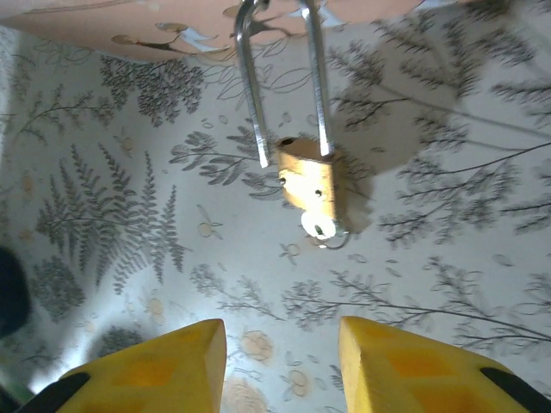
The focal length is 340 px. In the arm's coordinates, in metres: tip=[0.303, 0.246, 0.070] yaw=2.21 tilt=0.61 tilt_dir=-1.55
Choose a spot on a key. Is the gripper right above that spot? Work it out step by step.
Key: pixel (317, 228)
Where the gripper would land: (348, 276)
Offset right in the image ≈ -0.012 m
Offset up in the image ≈ 0.021 m
Image right, in the arm's axes = (cos(yaw), sin(yaw)) = (cos(2.21), sin(2.21)) = (-0.597, 0.803)
Image up, in the arm's axes = (-sin(yaw), cos(yaw)) = (-0.803, -0.597)
Move = offset right * image right + offset up * image up = -0.012 * (-0.597, 0.803) + 0.021 * (-0.803, -0.597) = (-0.010, -0.022) m
Target = tip + move = (0.303, 0.246) + (-0.010, -0.022) = (0.293, 0.224) m
Length of the move = sqrt((-0.010)^2 + (-0.022)^2) = 0.024 m
Lined up (within 0.02 m)? 0.024 >= 0.02, so no
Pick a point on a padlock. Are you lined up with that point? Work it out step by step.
Padlock: pixel (312, 185)
Where the gripper would land: (348, 276)
Offset right in the image ≈ -0.008 m
Offset up in the image ≈ 0.040 m
Image right, in the arm's axes = (cos(yaw), sin(yaw)) = (cos(2.21), sin(2.21)) = (-0.597, 0.803)
Image up, in the arm's axes = (-sin(yaw), cos(yaw)) = (-0.803, -0.597)
Move = offset right * image right + offset up * image up = -0.008 * (-0.597, 0.803) + 0.040 * (-0.803, -0.597) = (-0.027, -0.030) m
Target = tip + move = (0.303, 0.246) + (-0.027, -0.030) = (0.276, 0.216) m
Length of the move = sqrt((-0.027)^2 + (-0.030)^2) = 0.040 m
Lined up (within 0.02 m)? 0.040 >= 0.02, so no
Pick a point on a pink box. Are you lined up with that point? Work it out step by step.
Pink box: pixel (103, 17)
Where the gripper would land: (348, 276)
Offset right in the image ≈ -0.071 m
Offset up in the image ≈ 0.101 m
Image right, in the arm's axes = (cos(yaw), sin(yaw)) = (cos(2.21), sin(2.21)) = (-0.597, 0.803)
Image up, in the arm's axes = (-sin(yaw), cos(yaw)) = (-0.803, -0.597)
Move = offset right * image right + offset up * image up = -0.071 * (-0.597, 0.803) + 0.101 * (-0.803, -0.597) = (-0.039, -0.117) m
Target = tip + move = (0.303, 0.246) + (-0.039, -0.117) = (0.264, 0.129) m
Length of the move = sqrt((-0.039)^2 + (-0.117)^2) = 0.123 m
Lined up (within 0.02 m)? 0.123 >= 0.02, so no
